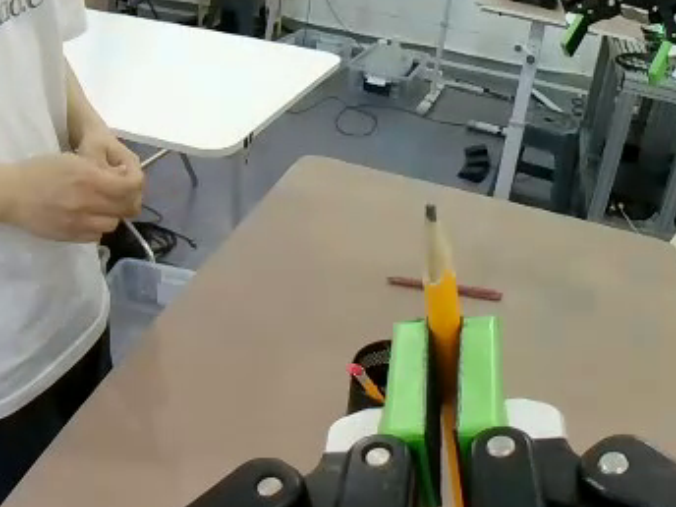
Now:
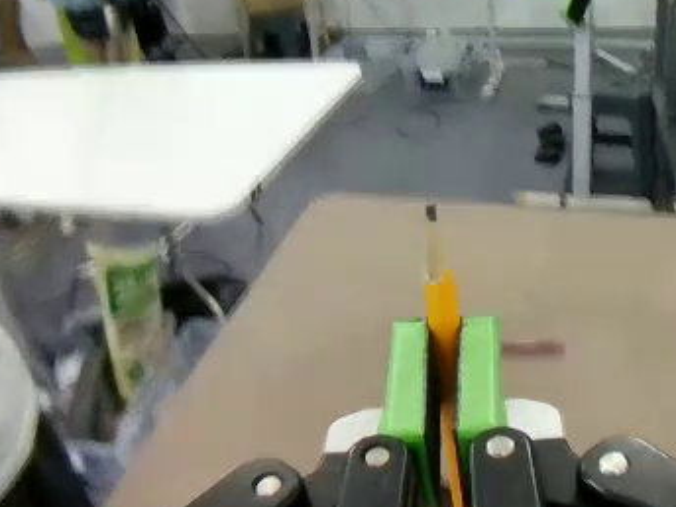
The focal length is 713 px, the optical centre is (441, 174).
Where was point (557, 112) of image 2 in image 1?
[486, 137]
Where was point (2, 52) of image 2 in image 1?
out of view
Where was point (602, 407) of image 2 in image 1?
[528, 346]
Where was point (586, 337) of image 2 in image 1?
[519, 296]
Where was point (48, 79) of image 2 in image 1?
hidden
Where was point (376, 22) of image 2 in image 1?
[332, 21]
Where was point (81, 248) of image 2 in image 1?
hidden
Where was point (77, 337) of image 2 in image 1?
hidden
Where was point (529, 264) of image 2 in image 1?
[478, 237]
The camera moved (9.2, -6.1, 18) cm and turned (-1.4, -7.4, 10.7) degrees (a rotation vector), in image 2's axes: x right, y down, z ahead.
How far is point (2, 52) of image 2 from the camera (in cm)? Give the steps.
Match in image 1: out of view, so can't triangulate
Depth ≈ 320.2 cm
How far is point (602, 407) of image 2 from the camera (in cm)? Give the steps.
Match in image 1: (528, 346)
Lens distortion: too large to triangulate
Depth ≈ 59.4 cm
